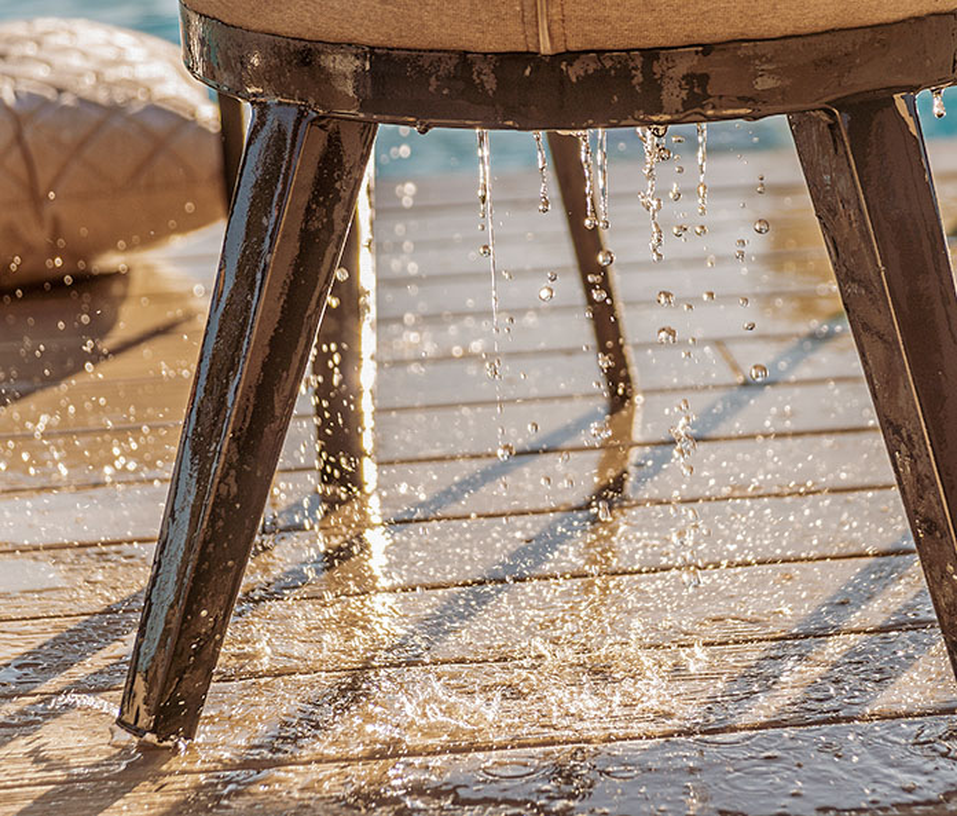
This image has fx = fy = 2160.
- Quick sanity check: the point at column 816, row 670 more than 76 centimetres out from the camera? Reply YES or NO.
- YES
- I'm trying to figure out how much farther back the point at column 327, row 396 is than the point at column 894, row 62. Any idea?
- 47.8 centimetres
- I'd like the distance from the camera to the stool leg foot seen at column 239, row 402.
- 108.3 centimetres
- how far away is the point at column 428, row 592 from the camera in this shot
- 131.2 centimetres
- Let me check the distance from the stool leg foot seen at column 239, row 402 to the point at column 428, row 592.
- 27.2 centimetres
